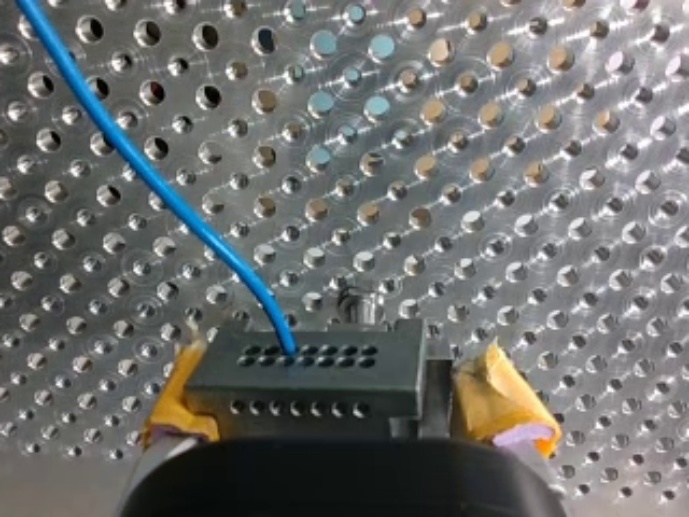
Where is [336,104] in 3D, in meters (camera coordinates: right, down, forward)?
(-0.003, -0.055, 0.235)

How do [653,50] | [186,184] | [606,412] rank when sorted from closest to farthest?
[653,50]
[186,184]
[606,412]

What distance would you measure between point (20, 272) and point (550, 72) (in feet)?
0.728

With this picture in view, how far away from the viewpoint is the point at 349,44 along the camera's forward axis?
0.226m

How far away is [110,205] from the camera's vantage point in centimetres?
25.4

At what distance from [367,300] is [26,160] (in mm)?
143

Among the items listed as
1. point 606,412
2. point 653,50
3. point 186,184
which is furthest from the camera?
point 606,412

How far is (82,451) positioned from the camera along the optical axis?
31.0cm

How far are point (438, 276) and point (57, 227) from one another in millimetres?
154

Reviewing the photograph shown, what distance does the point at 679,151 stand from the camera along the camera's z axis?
238mm

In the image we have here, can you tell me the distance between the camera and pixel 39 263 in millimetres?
268

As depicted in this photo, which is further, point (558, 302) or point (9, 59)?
point (558, 302)

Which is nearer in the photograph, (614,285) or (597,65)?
(597,65)

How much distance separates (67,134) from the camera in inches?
9.55

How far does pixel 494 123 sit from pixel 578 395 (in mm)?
129

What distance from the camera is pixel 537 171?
243mm

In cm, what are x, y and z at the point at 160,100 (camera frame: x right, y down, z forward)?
(-6.9, -5.9, 24.3)

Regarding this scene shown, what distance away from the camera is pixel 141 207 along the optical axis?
25.4 centimetres

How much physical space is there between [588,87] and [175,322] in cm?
18.6

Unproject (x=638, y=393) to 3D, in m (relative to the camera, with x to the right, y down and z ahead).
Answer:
(0.128, 0.059, 0.284)

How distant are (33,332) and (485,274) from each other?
0.640 feet

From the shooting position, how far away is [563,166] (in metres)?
0.242

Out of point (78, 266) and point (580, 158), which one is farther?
point (78, 266)
